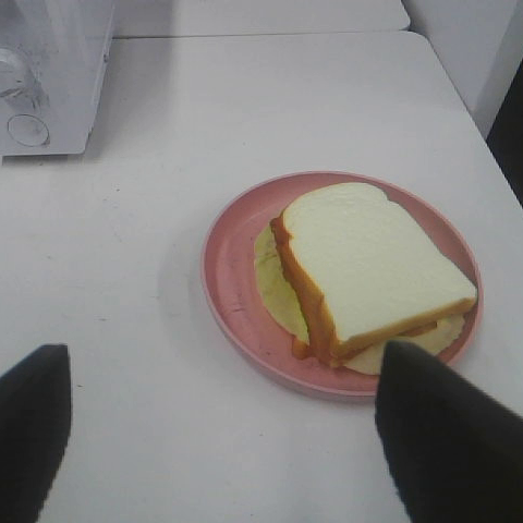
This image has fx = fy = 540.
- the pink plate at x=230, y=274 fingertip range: 0.322 m
